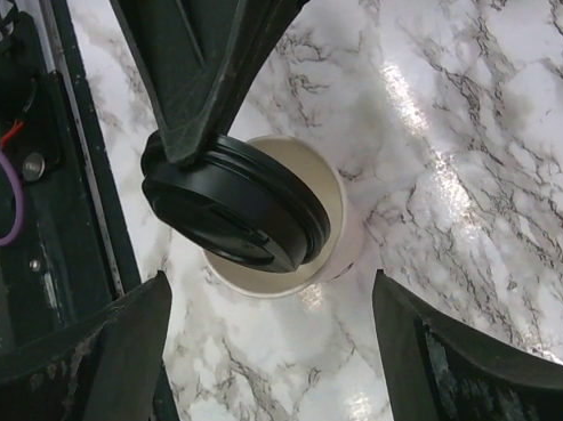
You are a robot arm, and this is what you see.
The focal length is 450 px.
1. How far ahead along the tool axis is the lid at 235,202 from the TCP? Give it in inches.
1.2
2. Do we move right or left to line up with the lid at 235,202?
left
